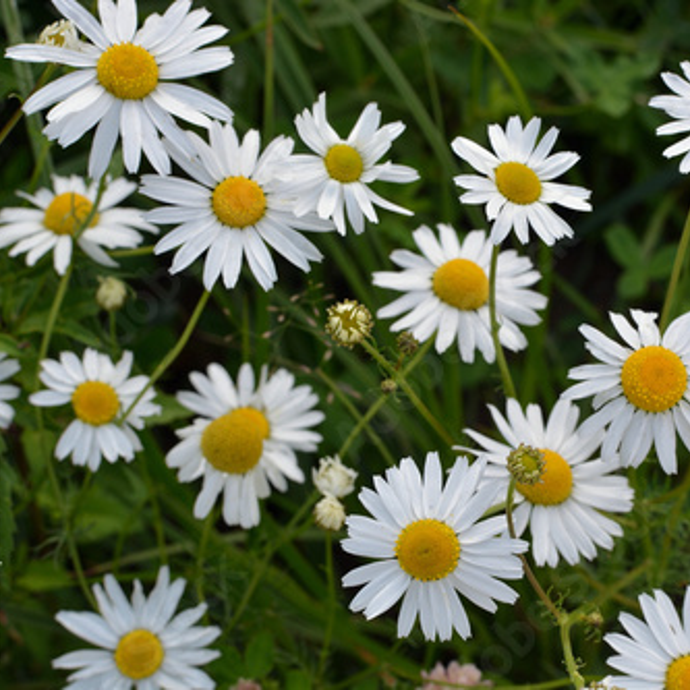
Input: In the actual world, the yellow disc floret at (x=235, y=440) is how far from pixel (x=349, y=179)?
[a] 0.066 m [b] 0.108 m
Output: [a]
Input: What's the depth of the yellow disc floret at (x=235, y=440) in this frame?
[a] 0.671 m [b] 1.333 m [c] 0.338 m [d] 0.170 m
Output: [c]
Input: In the actual world, the green stem at (x=682, y=247) is how far from the white daisy flower at (x=231, y=208)?
[a] 0.670 m [b] 0.343 m [c] 0.175 m [d] 0.090 m
Output: [d]
